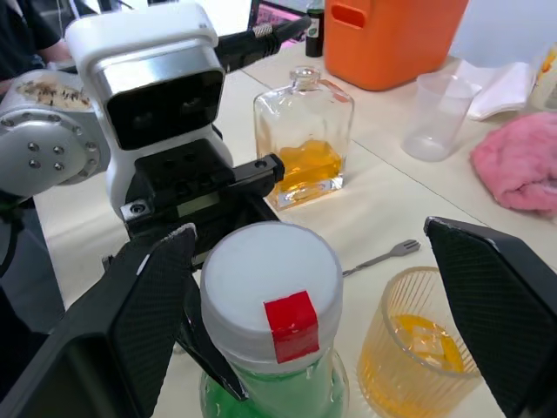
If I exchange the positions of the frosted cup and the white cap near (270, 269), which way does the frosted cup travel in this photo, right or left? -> left
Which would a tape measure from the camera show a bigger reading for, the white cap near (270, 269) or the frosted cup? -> the frosted cup
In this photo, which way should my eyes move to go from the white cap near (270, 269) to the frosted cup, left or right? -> right
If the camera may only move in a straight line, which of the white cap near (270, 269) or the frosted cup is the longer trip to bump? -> the frosted cup
